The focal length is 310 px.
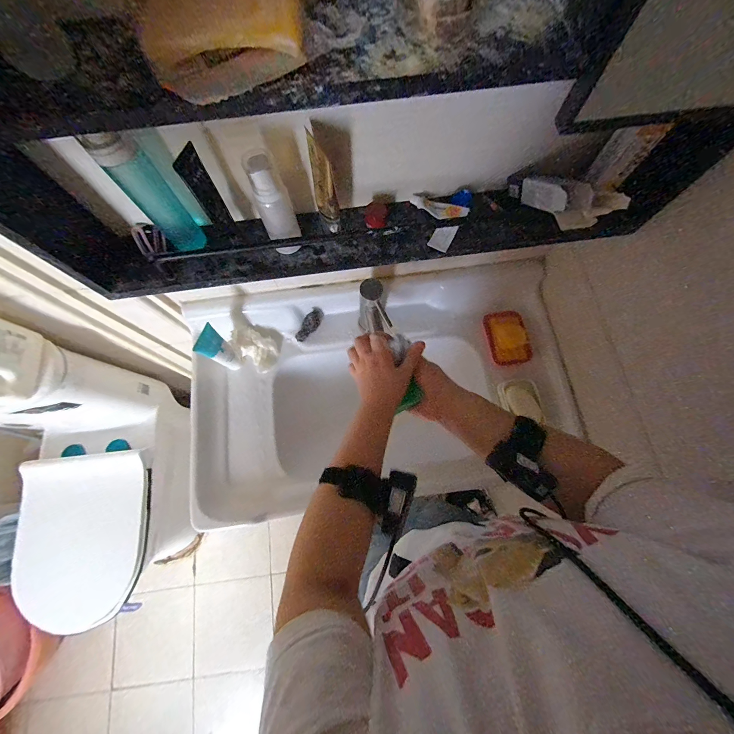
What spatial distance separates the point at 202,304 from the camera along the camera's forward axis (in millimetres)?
717

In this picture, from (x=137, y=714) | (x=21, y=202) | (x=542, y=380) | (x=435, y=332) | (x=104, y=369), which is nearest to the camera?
(x=21, y=202)

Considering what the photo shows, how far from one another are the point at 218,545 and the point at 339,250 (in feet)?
4.672

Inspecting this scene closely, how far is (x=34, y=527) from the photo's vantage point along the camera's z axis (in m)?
0.942

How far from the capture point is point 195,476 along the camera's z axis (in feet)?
2.131

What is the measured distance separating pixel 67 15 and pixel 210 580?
165.4 cm

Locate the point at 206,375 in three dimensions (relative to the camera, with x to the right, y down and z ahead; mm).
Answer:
(-367, 20, 718)

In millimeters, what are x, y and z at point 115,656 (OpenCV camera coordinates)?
(-1010, 1160, 1262)

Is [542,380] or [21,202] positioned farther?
[542,380]

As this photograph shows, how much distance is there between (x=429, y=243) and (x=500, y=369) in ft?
1.276

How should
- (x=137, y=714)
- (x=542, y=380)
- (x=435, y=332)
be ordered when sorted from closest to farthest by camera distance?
(x=542, y=380)
(x=435, y=332)
(x=137, y=714)

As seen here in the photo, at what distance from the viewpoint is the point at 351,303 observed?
2.437 feet

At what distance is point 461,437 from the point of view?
0.405 meters

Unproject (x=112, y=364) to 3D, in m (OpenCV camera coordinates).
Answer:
(-0.741, -0.007, 0.914)

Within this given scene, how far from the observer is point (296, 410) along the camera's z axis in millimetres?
736

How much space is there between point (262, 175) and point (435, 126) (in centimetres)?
24.8

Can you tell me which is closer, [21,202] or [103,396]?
[21,202]

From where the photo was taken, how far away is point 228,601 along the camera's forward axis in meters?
1.340

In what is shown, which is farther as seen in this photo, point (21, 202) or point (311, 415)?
point (311, 415)

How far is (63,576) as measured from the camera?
2.968 feet

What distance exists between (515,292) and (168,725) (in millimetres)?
1993

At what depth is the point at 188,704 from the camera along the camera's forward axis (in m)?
1.219

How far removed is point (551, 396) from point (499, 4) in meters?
0.633
